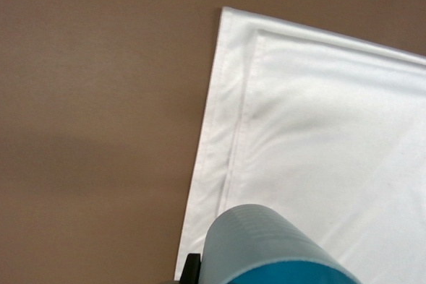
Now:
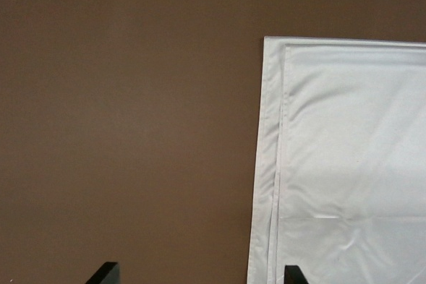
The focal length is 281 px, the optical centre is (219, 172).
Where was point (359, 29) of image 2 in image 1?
[377, 25]
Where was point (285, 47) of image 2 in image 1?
[256, 35]
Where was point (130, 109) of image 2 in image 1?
out of view
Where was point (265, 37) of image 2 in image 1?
[225, 10]
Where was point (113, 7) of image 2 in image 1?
out of view
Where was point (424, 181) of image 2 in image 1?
[405, 251]
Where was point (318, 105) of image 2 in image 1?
[293, 139]
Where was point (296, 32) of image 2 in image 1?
[280, 10]
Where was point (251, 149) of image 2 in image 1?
[181, 194]
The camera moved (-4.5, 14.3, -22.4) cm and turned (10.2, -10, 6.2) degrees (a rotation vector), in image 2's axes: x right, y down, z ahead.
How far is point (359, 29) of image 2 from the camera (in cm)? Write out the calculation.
Same point in image 1: (377, 25)
Lens distortion: small
With the camera's turn undone = (377, 25) rotated by (-10.2, 10, -6.2) degrees = (416, 53)
Shift in x = 416 − 359 = 57 px
Pixels from centre = 416 − 219 = 197 px
Depth = (focal length × move right − pixels from centre × move ahead) / shift = (281 × (-4.5) − 197 × (-22.4)) / 57 = (-1264.5 − (-4412.8)) / 57 = 3148.3 / 57 = 55.2 cm
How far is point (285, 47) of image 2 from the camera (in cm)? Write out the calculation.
Same point in image 1: (256, 35)
Lens distortion: small
With the camera's turn undone = (256, 35) rotated by (-10.2, 10, -6.2) degrees = (291, 84)
Shift in y = 84 − 47 = 37 px
Pixels from centre = 84 − 172 = -88 px
Depth = (focal length × move down − pixels from centre × move ahead) / shift = (281 × 14.3 − (-88) × (-22.4)) / 37 = (4018.3 − 1971.2) / 37 = 2047.1 / 37 = 55.3 cm
